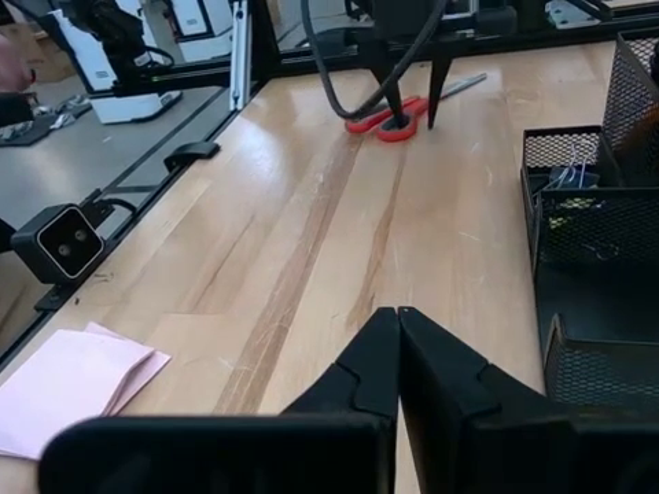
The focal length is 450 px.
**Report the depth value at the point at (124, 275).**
348 millimeters

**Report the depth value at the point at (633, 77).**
214 millimeters

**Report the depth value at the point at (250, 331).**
276 millimeters

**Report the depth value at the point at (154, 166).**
2394 millimeters

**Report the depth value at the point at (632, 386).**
176 millimeters

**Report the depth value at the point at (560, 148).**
311 millimeters

